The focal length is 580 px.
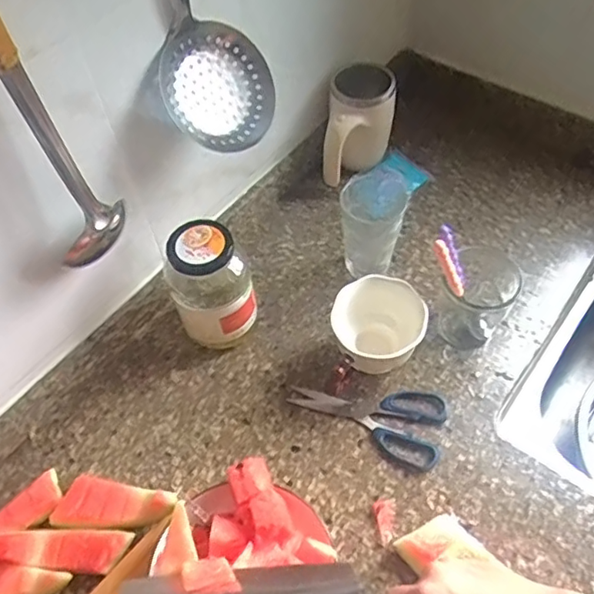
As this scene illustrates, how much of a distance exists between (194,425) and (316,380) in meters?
0.152

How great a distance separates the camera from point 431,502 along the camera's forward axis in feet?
2.021

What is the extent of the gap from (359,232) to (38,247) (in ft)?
1.139

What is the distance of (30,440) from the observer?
67.5 centimetres

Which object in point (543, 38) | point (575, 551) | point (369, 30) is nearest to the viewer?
point (575, 551)

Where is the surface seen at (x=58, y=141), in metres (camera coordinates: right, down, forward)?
(-0.196, -0.127, 0.474)

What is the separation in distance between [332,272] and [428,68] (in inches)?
14.30

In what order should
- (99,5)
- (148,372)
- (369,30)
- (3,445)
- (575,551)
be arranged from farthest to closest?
(369,30) > (148,372) > (3,445) > (575,551) > (99,5)

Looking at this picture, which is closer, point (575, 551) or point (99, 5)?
point (99, 5)

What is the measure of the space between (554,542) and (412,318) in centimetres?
27.3

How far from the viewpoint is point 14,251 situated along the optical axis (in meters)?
0.541

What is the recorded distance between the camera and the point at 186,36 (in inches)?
21.98

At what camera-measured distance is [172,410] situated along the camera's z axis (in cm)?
68.3

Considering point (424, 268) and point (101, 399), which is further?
point (424, 268)

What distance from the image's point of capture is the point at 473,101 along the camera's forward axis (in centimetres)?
91.5

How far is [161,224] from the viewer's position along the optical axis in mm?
691

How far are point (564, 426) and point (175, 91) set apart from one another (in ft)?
2.418

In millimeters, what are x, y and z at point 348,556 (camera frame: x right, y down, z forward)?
(52, 266, 591)

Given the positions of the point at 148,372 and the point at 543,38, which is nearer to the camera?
the point at 148,372

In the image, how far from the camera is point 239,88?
2.008 feet

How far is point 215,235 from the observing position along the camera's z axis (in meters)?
0.617

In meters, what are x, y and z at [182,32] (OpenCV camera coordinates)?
(-0.109, -0.252, 0.550)

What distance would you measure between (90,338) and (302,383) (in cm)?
25.7
